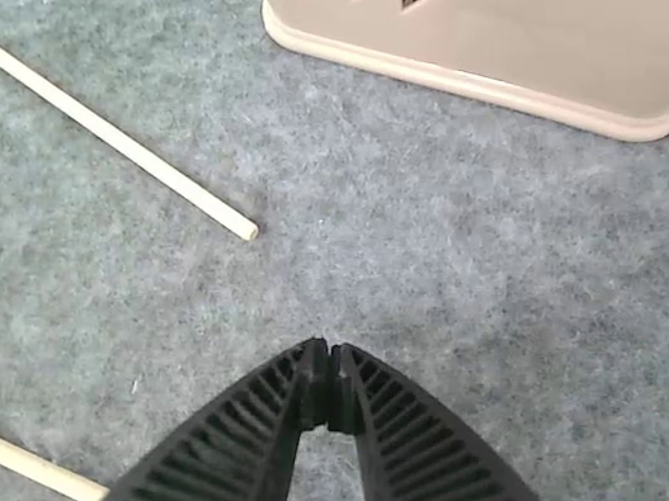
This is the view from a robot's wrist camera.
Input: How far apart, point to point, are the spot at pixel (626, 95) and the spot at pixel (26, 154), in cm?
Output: 19.3 cm.
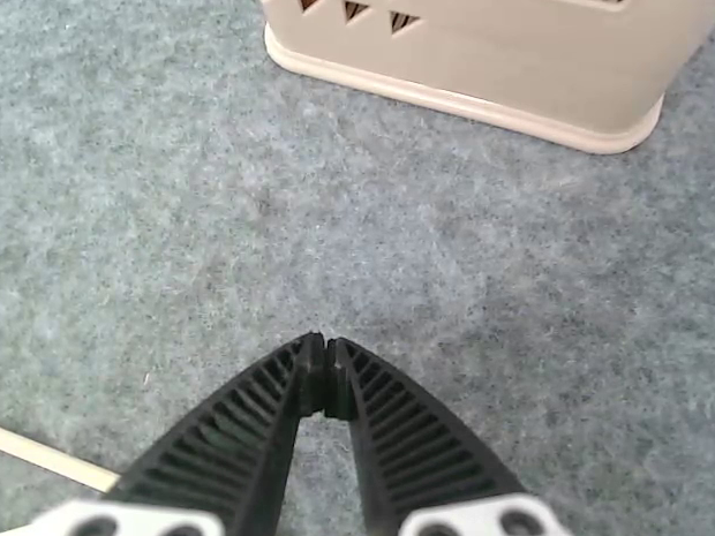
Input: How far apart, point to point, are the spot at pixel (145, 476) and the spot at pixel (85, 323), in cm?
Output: 10.8 cm.
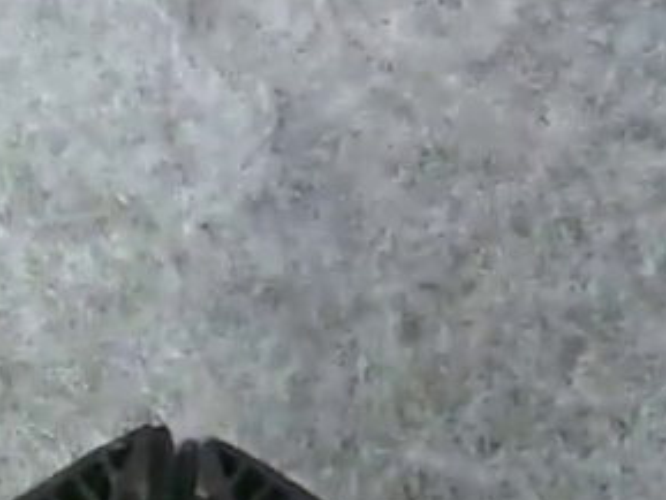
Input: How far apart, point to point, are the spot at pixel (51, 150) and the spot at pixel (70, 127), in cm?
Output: 0.5 cm.
